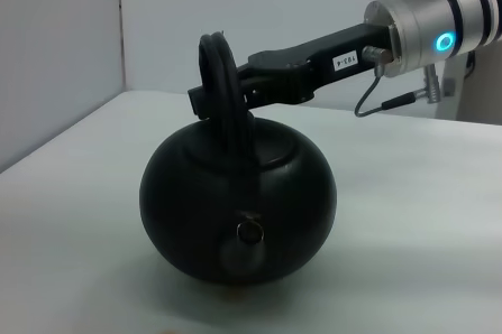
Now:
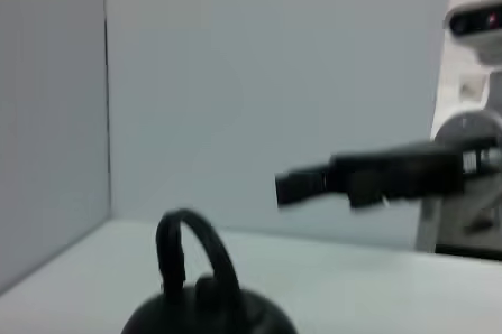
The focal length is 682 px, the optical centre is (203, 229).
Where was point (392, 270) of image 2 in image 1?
[411, 136]
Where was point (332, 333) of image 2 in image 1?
[348, 195]
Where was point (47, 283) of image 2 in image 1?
[64, 150]
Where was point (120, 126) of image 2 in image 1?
out of view
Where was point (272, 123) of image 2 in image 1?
out of view
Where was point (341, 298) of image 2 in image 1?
[358, 163]
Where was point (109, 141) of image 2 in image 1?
[121, 6]
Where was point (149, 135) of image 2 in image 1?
out of view
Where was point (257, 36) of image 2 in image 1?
out of view
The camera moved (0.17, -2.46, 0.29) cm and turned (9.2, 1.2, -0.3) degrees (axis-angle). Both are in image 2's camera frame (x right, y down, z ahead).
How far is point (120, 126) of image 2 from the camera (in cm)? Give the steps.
Match in image 1: out of view, so can't triangulate
Depth: about 88.4 cm
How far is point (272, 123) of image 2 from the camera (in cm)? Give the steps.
Match in image 1: out of view, so can't triangulate
Depth: about 82.6 cm
